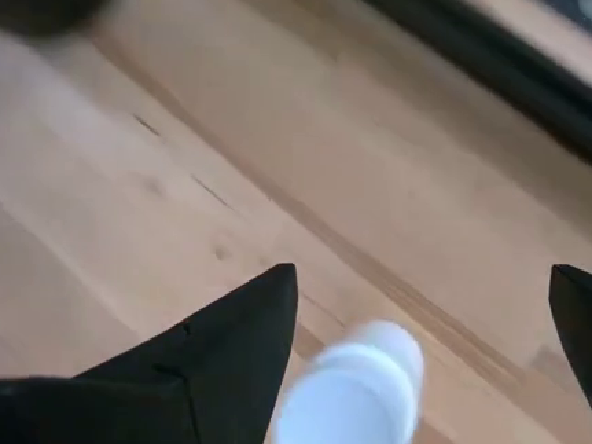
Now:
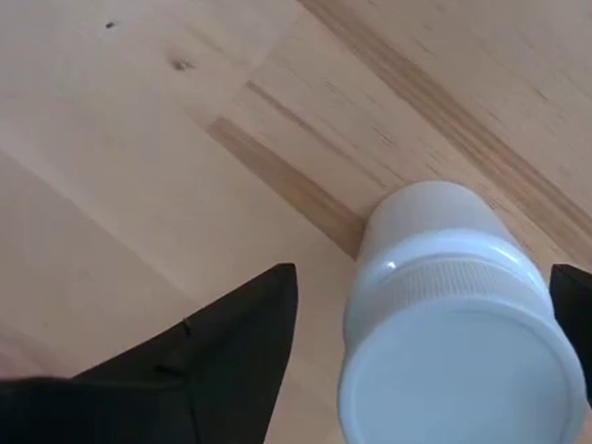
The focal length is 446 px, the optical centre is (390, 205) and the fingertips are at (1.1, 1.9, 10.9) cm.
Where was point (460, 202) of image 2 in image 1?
[382, 332]
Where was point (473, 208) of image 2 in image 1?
[389, 337]
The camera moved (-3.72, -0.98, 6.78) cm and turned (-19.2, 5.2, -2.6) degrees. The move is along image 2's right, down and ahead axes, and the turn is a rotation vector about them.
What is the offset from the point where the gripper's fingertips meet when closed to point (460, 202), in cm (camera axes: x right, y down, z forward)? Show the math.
In image 1: (382, 332)
Lens distortion: small
Without the rotation = (382, 332) rotated by (19.2, -5.2, 2.6) degrees = (340, 178)
Parallax in x = 340 - 460 = -120 px
Pixels from centre = 340 - 390 = -50 px
Depth = (focal length * move right - pixels from centre * move ahead) / parallax = (446 * (-3.72) - (-50) * 6.78) / (-120) = (-1659.12 - (-339)) / (-120) = -1320.12 / (-120) = 11.0 cm
Right of the camera = (x - centre x) * depth / focal length = (460 - 390) * 11.0 / 446 = 1.7 cm
Down from the camera = (y - centre y) * depth / focal length = (202 - 205) * 11.0 / 446 = -0.1 cm
From the fingertips = (right, down, depth) - fingertips = (1.7, -0.1, 11.0) - (1.1, 1.9, 10.9) = (0.6, -2.0, 0.1) cm
Would the fingertips close on that exact spot? maybe
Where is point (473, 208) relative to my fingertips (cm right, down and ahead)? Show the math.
In image 1: (389, 337)
Lens distortion: small
Without the rotation = (389, 337) rotated by (19.2, -5.2, 2.6) degrees = (346, 183)
Parallax in x = 346 - 473 = -127 px
Pixels from centre = 346 - 390 = -44 px
Depth = (focal length * move right - pixels from centre * move ahead) / parallax = (446 * (-3.72) - (-44) * 6.78) / (-127) = (-1659.12 - (-298.32)) / (-127) = -1360.8 / (-127) = 10.7 cm
Right of the camera = (x - centre x) * depth / focal length = (473 - 390) * 10.7 / 446 = 2.0 cm
Down from the camera = (y - centre y) * depth / focal length = (208 - 205) * 10.7 / 446 = 0.1 cm
From the fingertips = (right, down, depth) - fingertips = (2.0, 0.1, 10.7) - (1.1, 1.9, 10.9) = (0.9, -1.8, -0.2) cm
Would the fingertips close on that exact spot? maybe
